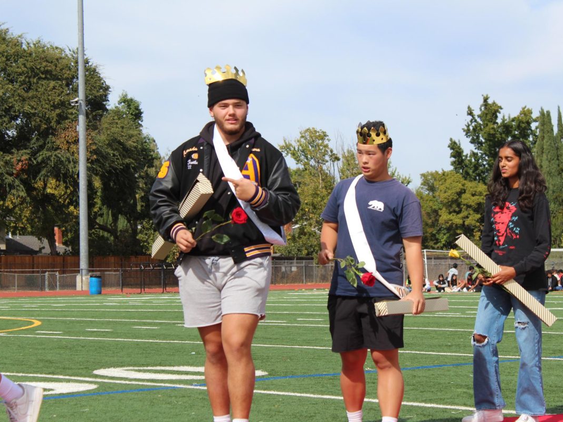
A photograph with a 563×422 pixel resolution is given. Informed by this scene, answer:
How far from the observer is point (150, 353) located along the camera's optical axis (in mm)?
11204

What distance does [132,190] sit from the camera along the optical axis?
5217cm

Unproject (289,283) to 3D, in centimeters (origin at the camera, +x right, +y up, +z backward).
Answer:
(51, -434, -5469)

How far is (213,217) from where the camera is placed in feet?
17.0

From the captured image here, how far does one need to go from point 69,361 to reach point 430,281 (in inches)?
1700

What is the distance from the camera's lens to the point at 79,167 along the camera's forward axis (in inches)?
1616

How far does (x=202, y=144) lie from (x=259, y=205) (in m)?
0.63

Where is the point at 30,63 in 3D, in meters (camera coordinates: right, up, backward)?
(-13.02, 7.66, -47.54)

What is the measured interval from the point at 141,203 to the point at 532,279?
50.9 metres

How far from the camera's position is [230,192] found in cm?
535

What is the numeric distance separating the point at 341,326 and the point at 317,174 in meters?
61.8

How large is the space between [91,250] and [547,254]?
164 ft

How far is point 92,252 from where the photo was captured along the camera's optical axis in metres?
54.2

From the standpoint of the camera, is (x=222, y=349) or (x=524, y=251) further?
(x=524, y=251)

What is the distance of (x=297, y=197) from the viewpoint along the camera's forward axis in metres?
5.43

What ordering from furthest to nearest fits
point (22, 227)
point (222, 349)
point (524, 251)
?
point (22, 227) → point (524, 251) → point (222, 349)

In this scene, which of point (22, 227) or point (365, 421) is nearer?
point (365, 421)

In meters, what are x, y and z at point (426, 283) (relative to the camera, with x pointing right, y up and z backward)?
(6.32, -3.14, -39.78)

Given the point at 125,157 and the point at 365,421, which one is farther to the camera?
the point at 125,157

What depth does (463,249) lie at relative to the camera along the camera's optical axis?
633 centimetres

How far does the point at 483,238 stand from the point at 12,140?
147ft

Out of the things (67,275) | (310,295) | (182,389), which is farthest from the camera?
(67,275)

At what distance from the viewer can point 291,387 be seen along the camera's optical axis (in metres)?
7.97
